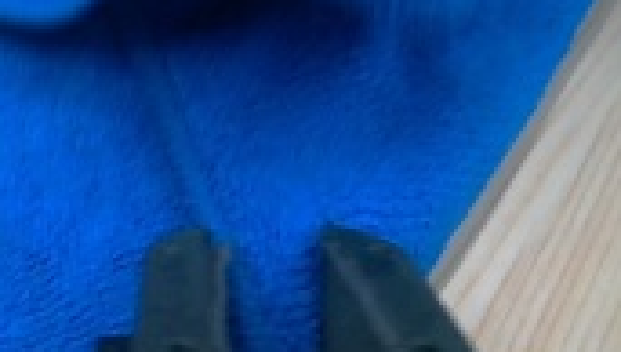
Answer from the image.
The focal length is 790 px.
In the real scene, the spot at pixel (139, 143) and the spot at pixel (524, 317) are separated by 7.1cm, point to point.
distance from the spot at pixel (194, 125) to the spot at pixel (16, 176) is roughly 3.2cm
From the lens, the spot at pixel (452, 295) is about 13.6cm away.
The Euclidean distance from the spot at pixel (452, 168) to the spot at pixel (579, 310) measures 3.2cm.
